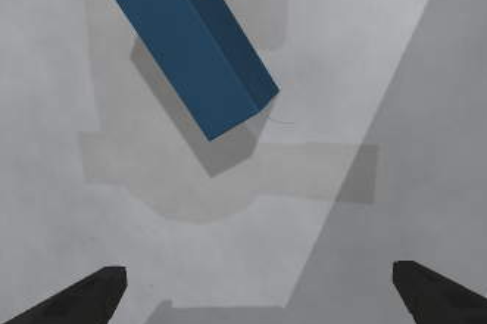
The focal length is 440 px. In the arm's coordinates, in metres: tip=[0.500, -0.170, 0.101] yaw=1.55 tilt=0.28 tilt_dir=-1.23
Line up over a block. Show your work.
Block: at (194, 39)
Spot straight below the gripper: (311, 151)
Offset right in the picture ≈ -0.040 m
Offset up in the picture ≈ 0.056 m
Picture right, in the arm's axes = (cos(yaw), sin(yaw)) = (cos(1.55), sin(1.55)) = (0.021, 1.000)
Picture up, in the arm's axes = (-sin(yaw), cos(yaw)) = (-1.000, 0.021)
Move = offset right × picture right + offset up × picture up = -0.040 × (0.021, 1.000) + 0.056 × (-1.000, 0.021) = (-0.057, -0.039) m
New position = tip + move = (0.500, -0.170) + (-0.057, -0.039) = (0.443, -0.209) m
Length of the move = √((-0.057)² + (-0.039)²) = 0.069 m
Lined up before the move (within 0.02 m)? 0.069 ≥ 0.02, so no
